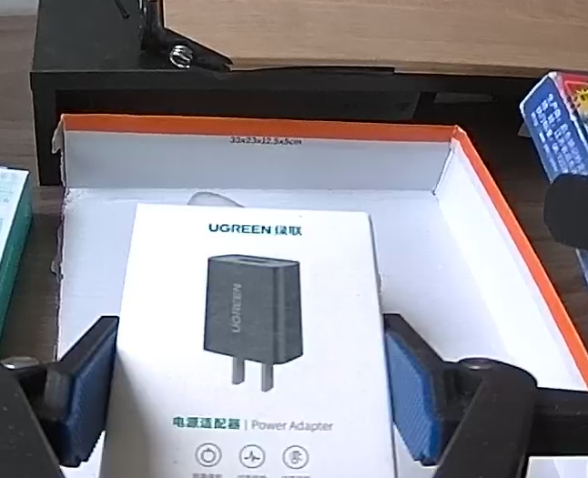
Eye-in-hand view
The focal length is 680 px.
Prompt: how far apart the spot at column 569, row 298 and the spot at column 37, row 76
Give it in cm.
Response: 31.8 cm

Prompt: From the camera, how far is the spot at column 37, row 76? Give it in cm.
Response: 31.1 cm

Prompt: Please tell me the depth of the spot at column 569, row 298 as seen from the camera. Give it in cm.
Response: 37.8 cm

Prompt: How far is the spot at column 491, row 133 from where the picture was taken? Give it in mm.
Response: 472 mm

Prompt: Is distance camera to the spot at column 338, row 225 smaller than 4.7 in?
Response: no

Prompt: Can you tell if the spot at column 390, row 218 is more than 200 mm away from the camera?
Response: yes

